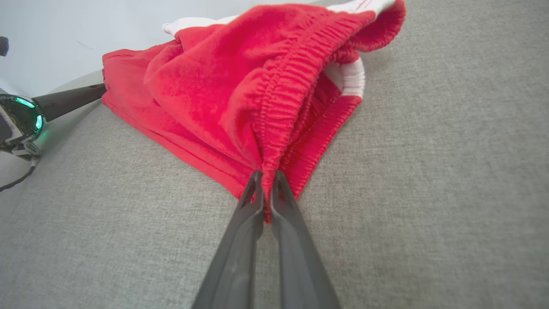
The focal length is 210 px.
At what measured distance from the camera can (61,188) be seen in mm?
159

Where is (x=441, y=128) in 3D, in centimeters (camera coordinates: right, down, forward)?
(7.8, -1.2, 9.7)

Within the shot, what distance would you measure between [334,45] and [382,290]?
9.7 centimetres

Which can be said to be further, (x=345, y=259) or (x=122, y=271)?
(x=122, y=271)

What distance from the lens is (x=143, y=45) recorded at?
0.496m

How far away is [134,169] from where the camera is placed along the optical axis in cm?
14.3

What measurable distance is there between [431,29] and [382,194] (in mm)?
129

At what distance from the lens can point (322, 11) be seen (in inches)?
3.78

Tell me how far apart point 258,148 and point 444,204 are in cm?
7.9

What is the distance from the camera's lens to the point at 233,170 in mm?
114

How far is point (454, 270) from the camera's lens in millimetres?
70

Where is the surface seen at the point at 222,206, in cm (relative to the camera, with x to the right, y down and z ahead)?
(-2.6, 2.7, 10.7)

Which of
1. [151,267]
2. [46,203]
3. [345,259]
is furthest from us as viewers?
[46,203]

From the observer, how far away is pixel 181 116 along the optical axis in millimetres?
119

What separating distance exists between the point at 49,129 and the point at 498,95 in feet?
1.298

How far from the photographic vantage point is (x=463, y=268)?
69mm

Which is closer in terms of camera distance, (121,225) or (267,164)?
(267,164)

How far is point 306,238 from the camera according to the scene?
0.063m

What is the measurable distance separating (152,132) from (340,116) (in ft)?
0.432

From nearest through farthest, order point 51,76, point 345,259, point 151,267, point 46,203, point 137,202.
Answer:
point 345,259 → point 151,267 → point 137,202 → point 46,203 → point 51,76

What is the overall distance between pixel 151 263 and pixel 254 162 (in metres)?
0.073

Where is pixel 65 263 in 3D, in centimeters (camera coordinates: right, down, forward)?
(-12.7, 6.7, 12.1)
